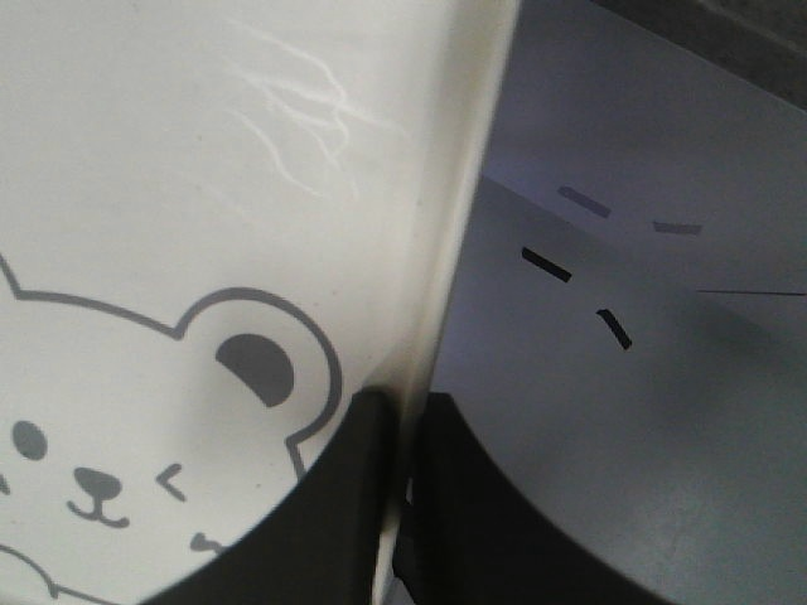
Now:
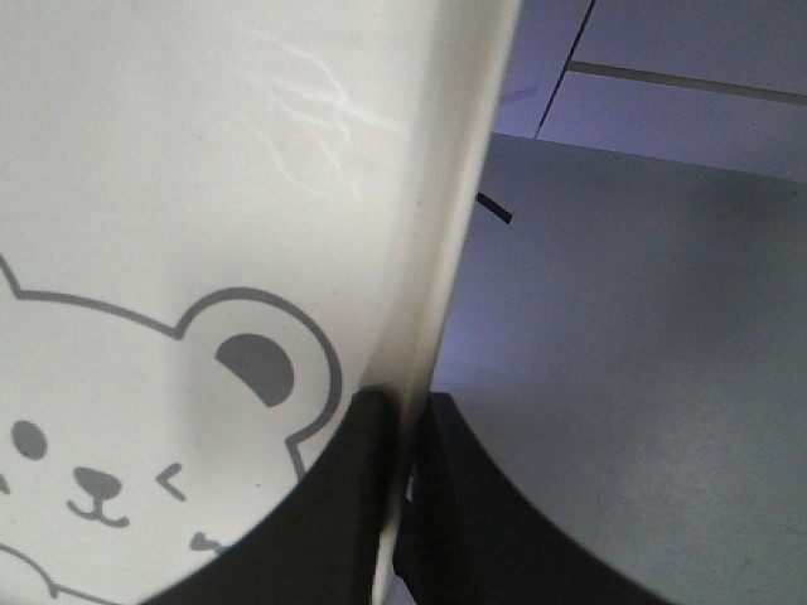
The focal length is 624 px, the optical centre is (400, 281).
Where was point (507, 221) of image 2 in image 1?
[628, 348]
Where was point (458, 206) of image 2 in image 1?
moved
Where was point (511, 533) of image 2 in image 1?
on the gripper
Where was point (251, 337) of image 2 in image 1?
moved
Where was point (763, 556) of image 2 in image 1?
out of view
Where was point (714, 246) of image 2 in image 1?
out of view
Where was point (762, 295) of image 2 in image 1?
out of view
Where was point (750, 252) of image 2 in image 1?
out of view
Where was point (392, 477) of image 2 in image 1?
on the gripper
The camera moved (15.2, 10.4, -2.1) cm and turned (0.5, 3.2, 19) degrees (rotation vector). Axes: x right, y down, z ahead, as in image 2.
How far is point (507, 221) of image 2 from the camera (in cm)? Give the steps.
In image 1: (628, 348)
Lens distortion: small
Corrected for the turn = (628, 348) rotated by (-0.5, -3.2, -19) degrees = (600, 281)
Disparity in x = 600 - 507 = 93 px
Pixels from centre = 600 - 400 = 200 px
Depth = (focal length * move right - pixels from centre * move ahead) / disparity = (624 * 15.2 - 200 * (-2.1)) / 93 = (9484.8 - (-420)) / 93 = 9904.8 / 93 = 106.5 cm
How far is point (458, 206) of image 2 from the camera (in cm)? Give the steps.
In image 1: it moved, so can't triangulate
Depth by eye ≈ 11.2 cm
